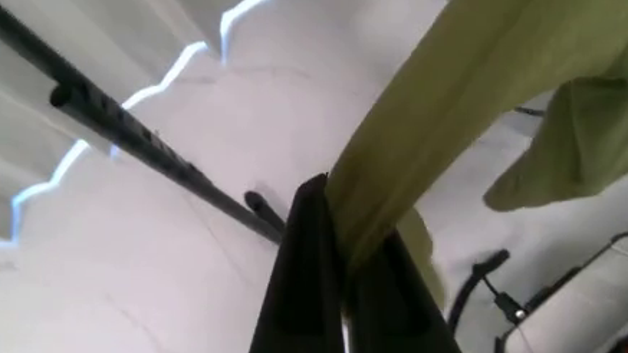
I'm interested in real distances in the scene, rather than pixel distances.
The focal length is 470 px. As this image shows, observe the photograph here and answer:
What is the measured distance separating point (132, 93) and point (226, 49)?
295mm

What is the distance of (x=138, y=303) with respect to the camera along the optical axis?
1122mm

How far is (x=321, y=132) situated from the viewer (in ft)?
3.830

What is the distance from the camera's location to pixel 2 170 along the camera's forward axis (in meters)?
1.190

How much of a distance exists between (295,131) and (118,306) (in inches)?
24.78

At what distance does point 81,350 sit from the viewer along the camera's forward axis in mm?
1113

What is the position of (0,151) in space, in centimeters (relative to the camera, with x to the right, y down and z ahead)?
(-79.8, -6.5, 114.7)

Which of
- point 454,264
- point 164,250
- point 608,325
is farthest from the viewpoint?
point 164,250

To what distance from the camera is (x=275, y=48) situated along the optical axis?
1301mm

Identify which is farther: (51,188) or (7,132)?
(51,188)

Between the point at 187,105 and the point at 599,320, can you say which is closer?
the point at 599,320

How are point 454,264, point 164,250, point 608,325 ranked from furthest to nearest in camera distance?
point 164,250, point 454,264, point 608,325

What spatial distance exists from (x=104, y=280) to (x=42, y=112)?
447mm

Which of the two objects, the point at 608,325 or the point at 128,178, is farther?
the point at 128,178

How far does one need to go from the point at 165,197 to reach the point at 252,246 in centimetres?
29.0

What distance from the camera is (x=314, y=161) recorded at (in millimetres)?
1142

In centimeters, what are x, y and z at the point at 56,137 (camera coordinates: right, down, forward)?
(-69.5, -10.7, 122.9)

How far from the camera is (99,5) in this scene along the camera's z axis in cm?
107.6

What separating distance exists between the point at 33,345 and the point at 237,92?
0.858m

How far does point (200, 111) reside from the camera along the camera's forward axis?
1286 mm

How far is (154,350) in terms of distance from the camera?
3.509 feet

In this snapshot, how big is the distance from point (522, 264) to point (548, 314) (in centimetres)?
27.3

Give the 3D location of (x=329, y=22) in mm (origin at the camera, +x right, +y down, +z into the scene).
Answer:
(43, -418, 1289)
